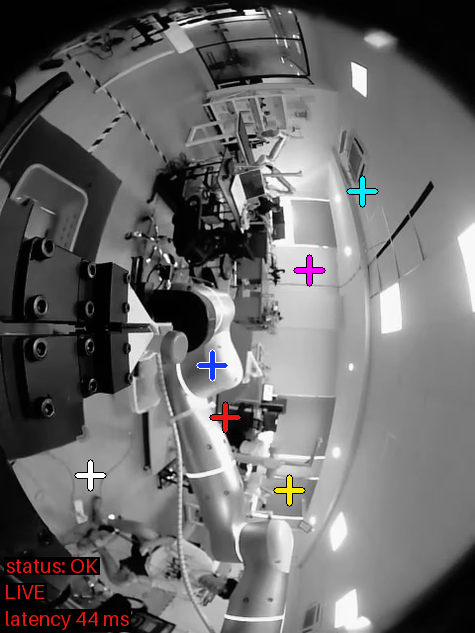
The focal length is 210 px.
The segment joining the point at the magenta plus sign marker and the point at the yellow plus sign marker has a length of 588 centimeters.
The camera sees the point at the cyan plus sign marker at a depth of 248 centimeters.
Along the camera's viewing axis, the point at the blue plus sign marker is 35 centimeters out.
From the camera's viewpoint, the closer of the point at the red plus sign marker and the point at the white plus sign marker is the point at the white plus sign marker.
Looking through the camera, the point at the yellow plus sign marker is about 428 centimeters away.
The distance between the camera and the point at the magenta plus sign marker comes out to 475 centimeters.
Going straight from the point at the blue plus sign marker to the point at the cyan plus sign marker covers 398 centimeters.
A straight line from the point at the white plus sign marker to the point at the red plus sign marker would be 338 centimeters long.
